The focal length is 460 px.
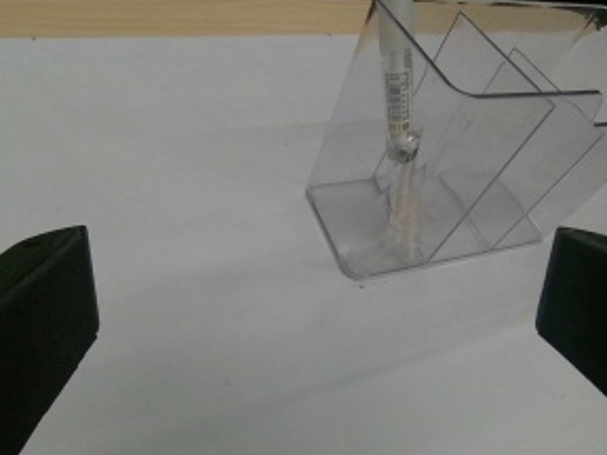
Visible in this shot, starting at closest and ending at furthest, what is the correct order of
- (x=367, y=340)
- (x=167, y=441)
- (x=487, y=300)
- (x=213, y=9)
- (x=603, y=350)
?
1. (x=603, y=350)
2. (x=167, y=441)
3. (x=367, y=340)
4. (x=487, y=300)
5. (x=213, y=9)

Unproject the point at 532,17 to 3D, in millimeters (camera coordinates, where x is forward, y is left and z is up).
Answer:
(204, -100, 92)

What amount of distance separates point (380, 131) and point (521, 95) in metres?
0.050

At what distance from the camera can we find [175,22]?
0.346m

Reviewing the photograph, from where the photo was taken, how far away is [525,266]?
0.799ft

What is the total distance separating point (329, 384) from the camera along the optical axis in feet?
0.583

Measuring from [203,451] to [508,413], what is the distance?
0.406 feet

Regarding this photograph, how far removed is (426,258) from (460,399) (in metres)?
0.066

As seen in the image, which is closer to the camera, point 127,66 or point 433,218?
point 433,218

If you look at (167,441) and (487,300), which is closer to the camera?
(167,441)

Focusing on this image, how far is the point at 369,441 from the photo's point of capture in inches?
6.60

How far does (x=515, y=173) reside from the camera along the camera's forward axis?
18.1 centimetres

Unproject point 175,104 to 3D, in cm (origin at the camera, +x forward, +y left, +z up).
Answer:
(25.9, 7.3, 7.0)

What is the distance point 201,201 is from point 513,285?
6.33 inches

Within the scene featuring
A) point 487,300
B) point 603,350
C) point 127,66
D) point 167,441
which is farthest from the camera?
point 127,66

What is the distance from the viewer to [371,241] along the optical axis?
0.225 meters

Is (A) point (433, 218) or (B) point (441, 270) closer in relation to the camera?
(A) point (433, 218)

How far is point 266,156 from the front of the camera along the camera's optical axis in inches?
9.83

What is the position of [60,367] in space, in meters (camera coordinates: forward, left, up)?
(0.074, 0.041, -0.024)

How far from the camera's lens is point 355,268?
0.706 ft

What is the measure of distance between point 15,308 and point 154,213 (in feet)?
0.490

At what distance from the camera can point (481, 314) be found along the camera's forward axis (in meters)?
0.217
